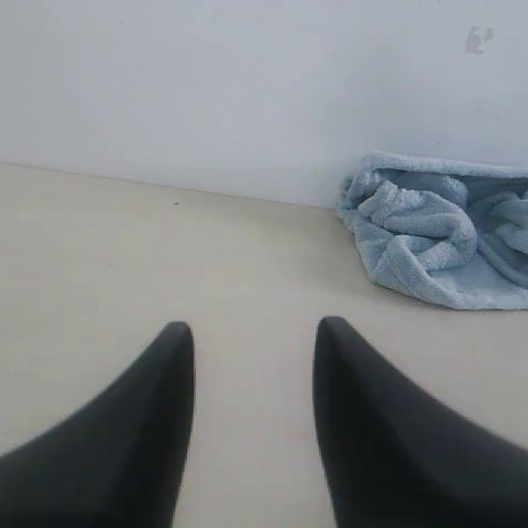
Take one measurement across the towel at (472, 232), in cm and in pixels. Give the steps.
Physical span ≈ 15.0 cm
Edge pixels: (465, 308), (480, 165)
Span in pixels = √((480 − 465)² + (308 − 165)²) = 144 px
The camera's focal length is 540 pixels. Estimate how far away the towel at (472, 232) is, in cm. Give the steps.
Depth = focal length × physical span ÷ span in pixels = 540 × 15.0 ÷ 144 = 56.2 cm
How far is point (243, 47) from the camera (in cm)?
60.9
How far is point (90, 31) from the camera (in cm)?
59.4
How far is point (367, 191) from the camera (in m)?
0.602
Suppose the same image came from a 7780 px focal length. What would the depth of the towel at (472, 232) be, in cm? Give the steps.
Depth = focal length × physical span ÷ span in pixels = 7780 × 15.0 ÷ 144 = 810.4 cm
